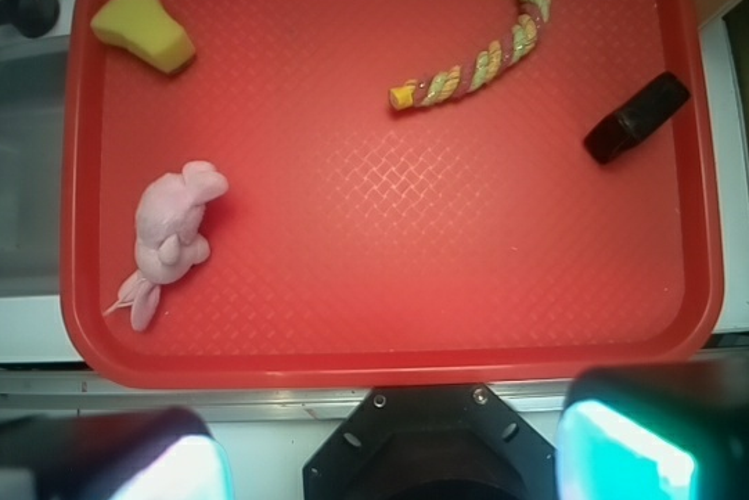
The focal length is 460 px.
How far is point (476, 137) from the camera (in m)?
0.286
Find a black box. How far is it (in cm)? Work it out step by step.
Pixel: (638, 115)
Edge pixels: (624, 103), (650, 136)
Apparent span = sqrt((650 - 624)**2 + (136 - 103)**2) = 42 px
Real span ~ 2.4 cm
Depth = focal length * real span / apparent span = 460 * 2.4 / 42 = 26.3 cm
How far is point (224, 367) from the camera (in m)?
0.267
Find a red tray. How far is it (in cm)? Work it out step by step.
Pixel: (393, 349)
Edge pixels: (65, 161), (712, 161)
Apparent span = 712 - 65 = 647 px
Real span ~ 39.8 cm
Depth = focal length * real span / apparent span = 460 * 39.8 / 647 = 28.3 cm
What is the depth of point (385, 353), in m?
0.277
